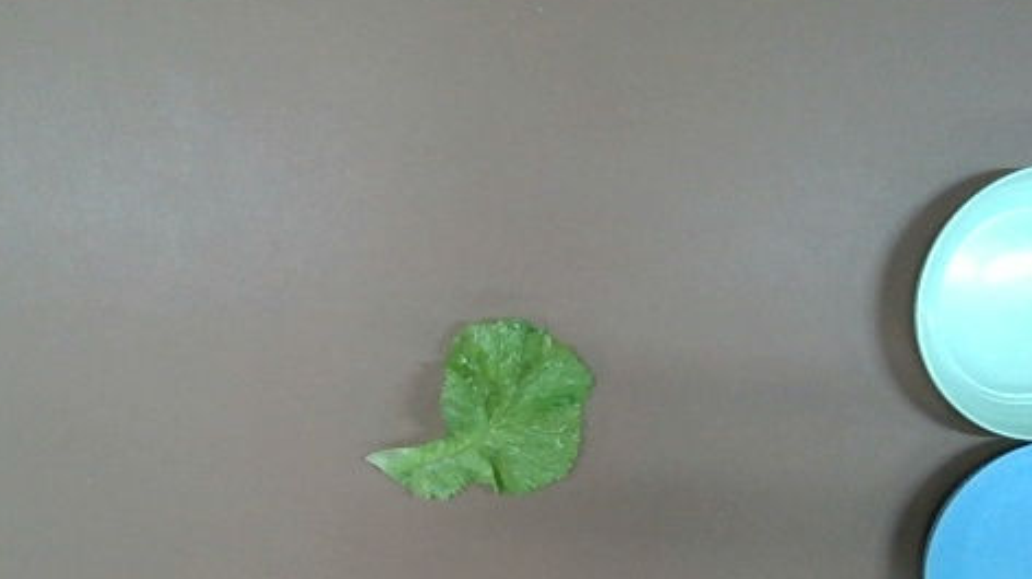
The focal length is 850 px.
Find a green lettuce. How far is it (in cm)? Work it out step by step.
Pixel: (514, 392)
Endpoints: (443, 499), (557, 341)
Span in the image = sqrt((557 - 443)**2 + (499 - 341)**2) = 195 px
Physical span ~ 14.3 cm
Depth = focal length * physical span / span in the image = 850 * 14.3 / 195 = 62.3 cm
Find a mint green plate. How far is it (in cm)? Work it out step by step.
Pixel: (1019, 280)
Endpoints: (1017, 171), (1017, 438)
Span in the image = 438 - 171 = 267 px
Physical span ~ 19.3 cm
Depth = focal length * physical span / span in the image = 850 * 19.3 / 267 = 61.4 cm
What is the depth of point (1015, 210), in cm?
61.0
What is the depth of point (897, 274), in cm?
62.2
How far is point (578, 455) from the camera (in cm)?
63.5
